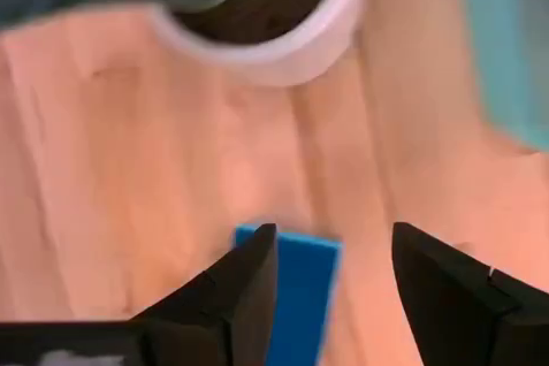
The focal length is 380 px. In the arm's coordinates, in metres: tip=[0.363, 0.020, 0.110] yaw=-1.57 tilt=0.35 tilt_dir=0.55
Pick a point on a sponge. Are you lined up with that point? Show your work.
Sponge: at (296, 309)
Where the gripper would land: (361, 197)
Error right in the image ≈ -0.036 m
Error up in the image ≈ -0.067 m
Image right, in the arm's axes = (cos(yaw), sin(yaw)) = (cos(-1.57), sin(-1.57)) = (0.001, -1.000)
Image up, in the arm's axes = (-sin(yaw), cos(yaw)) = (1.000, 0.001)
Move = error right × image right + error up × image up = -0.036 × (0.001, -1.000) + (-0.067) × (1.000, 0.001) = (-0.067, 0.036) m
Goal = tip + move = (0.363, 0.020) + (-0.067, 0.036) = (0.296, 0.056) m
Distance to move = √((-0.067)² + 0.036²) = 0.076 m
Lined up (within 0.02 m)? 0.076 ≥ 0.02, so no
